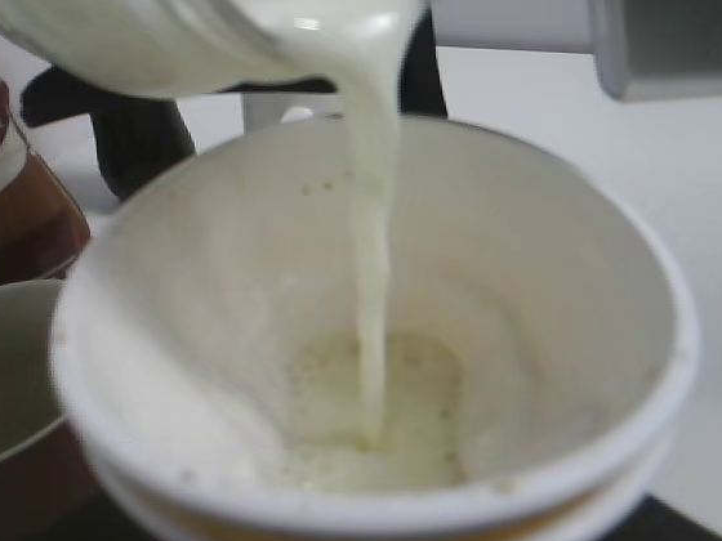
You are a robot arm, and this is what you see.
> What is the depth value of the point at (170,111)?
Approximately 40.9 cm
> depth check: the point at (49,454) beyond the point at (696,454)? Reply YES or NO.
NO
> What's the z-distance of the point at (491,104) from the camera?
Approximately 50.2 cm
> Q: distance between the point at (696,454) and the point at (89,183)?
Approximately 39.1 cm
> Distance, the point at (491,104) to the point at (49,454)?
Approximately 42.5 cm
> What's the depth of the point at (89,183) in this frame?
Approximately 43.9 cm
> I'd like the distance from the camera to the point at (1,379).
Approximately 21.7 cm
